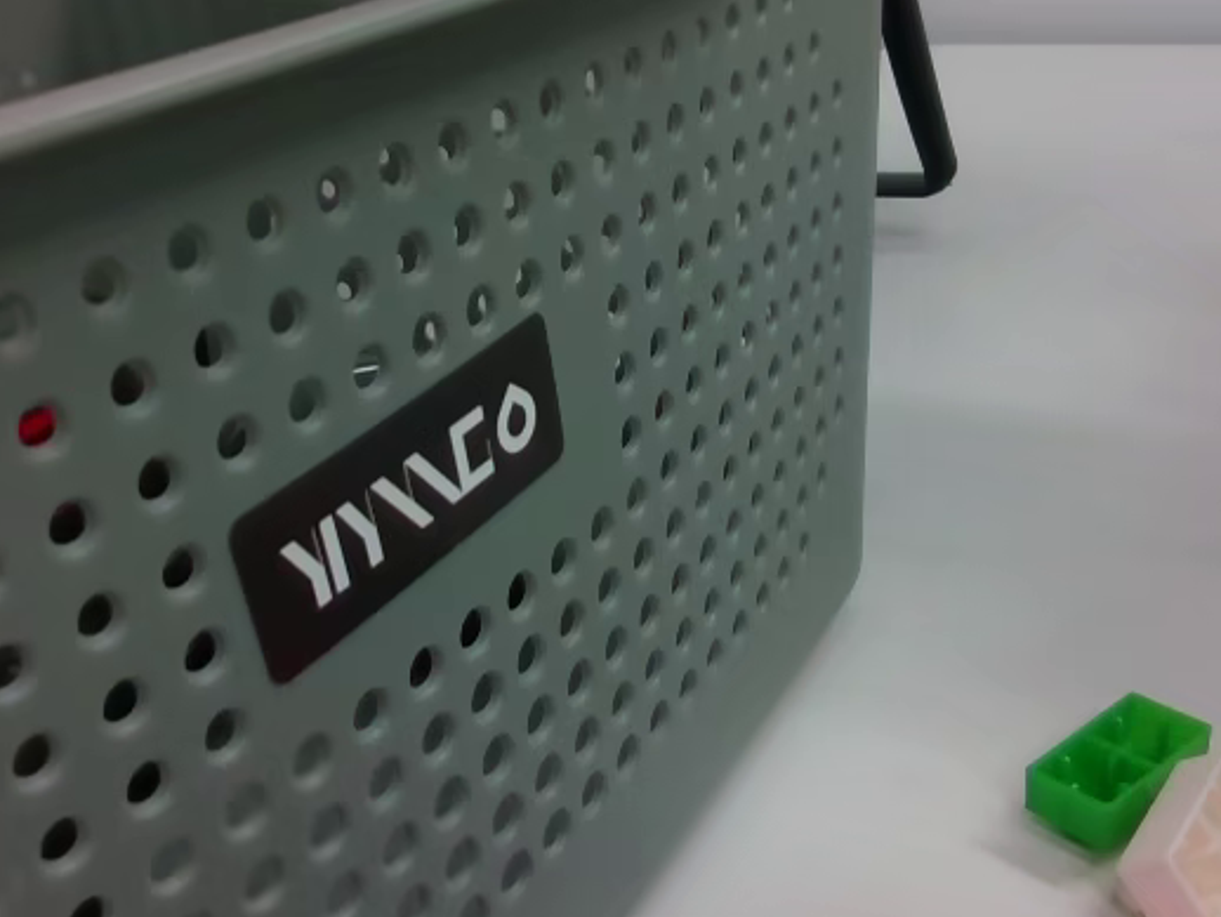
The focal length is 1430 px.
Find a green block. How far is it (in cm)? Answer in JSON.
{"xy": [1094, 786], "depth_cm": 25.1}
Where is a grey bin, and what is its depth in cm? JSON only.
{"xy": [62, 326], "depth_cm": 13.0}
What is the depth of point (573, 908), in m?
0.222
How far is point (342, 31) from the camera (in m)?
0.141
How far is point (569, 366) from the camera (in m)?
0.194
